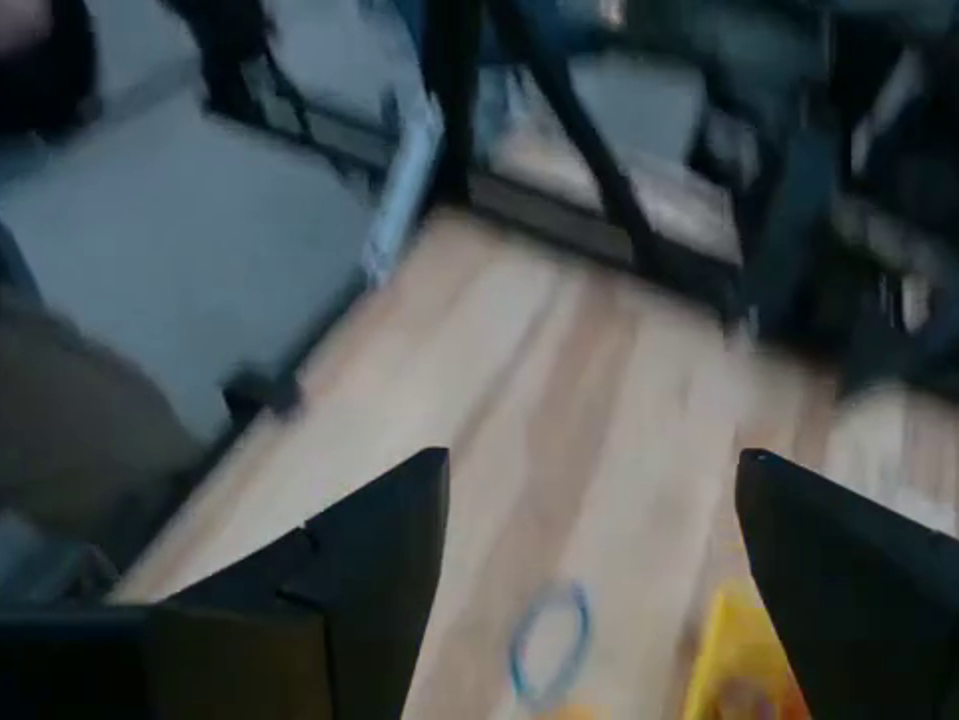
Query: How much lateral travel brings the tool tip in line with the yellow basket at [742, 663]? Round it.
Result: Right 12 centimeters
Query: How far forward must the end effector still travel before its fingertips draw even with the yellow basket? Round it.
Result: ~21 centimeters
Query: Tell me whether the hand should shift up or down, as the wrist camera sees it, to point at the yellow basket.
Result: Down
